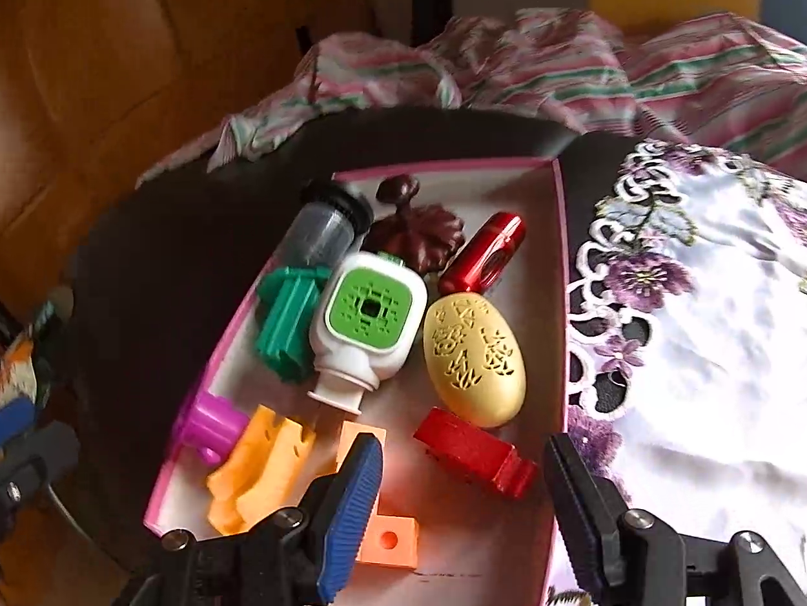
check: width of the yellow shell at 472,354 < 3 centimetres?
no
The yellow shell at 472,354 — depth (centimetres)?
Roughly 17.4 centimetres.
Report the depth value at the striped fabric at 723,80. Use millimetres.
Looks like 405 millimetres.
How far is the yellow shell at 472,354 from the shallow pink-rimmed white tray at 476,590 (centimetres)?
10.2 centimetres or so.
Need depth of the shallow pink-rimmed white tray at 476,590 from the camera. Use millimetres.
It's about 136 millimetres away.
